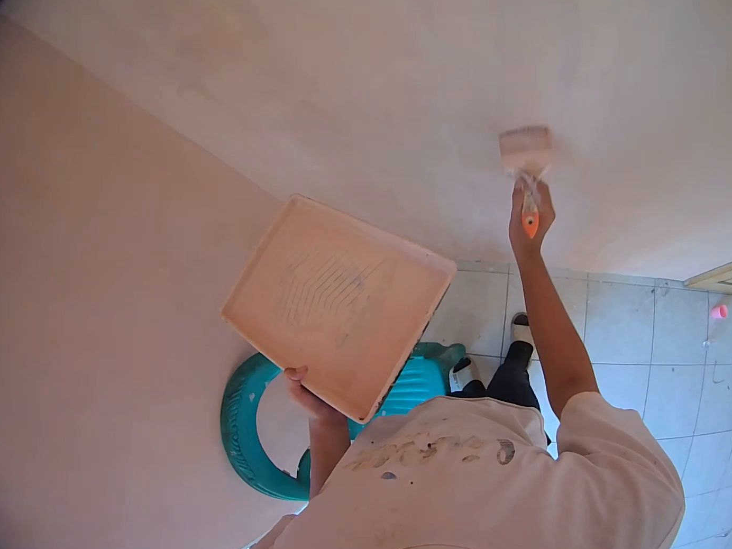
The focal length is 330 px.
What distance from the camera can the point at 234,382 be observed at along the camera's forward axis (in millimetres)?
858

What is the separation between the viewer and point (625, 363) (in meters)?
1.069

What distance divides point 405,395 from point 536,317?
656 mm

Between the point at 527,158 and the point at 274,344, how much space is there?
55.5 centimetres

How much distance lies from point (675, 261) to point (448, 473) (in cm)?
137.7

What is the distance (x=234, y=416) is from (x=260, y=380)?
0.140 meters

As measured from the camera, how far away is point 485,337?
54.88 inches

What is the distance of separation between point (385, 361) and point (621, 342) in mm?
1251

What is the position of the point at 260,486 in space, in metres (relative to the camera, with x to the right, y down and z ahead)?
(-0.354, 0.645, 0.818)

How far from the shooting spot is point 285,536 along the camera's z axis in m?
0.237

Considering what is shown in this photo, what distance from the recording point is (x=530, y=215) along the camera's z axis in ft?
1.565

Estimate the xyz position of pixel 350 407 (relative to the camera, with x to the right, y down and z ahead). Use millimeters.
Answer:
(-30, 220, 510)

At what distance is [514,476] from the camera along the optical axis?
22.5 cm

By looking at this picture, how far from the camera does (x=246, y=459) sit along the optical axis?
81.9 centimetres

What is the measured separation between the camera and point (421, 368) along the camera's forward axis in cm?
104.4

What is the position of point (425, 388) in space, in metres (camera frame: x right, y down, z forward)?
(0.191, 0.377, 1.023)

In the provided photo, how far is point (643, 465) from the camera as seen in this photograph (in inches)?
6.73
